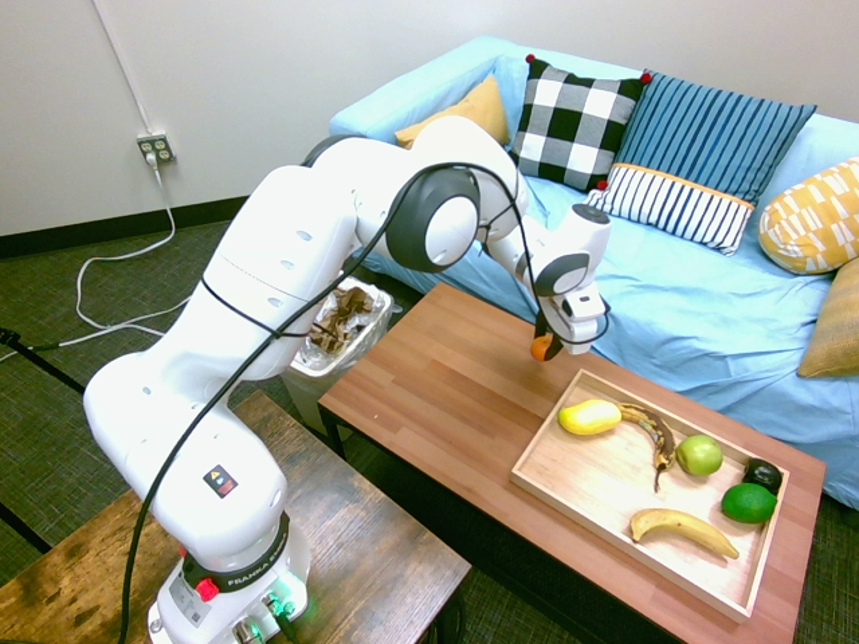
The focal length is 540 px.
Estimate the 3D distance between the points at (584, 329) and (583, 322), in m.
0.013
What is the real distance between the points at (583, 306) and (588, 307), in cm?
1.0
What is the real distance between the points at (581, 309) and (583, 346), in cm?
8.2
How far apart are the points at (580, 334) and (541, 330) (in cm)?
16.0
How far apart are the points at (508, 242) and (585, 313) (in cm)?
32.3
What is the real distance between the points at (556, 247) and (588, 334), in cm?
20.0
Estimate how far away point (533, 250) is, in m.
0.872
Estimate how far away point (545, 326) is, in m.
1.119
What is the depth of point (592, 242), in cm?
88.1
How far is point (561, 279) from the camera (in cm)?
85.9
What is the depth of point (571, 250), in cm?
86.4
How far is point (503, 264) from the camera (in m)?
0.922
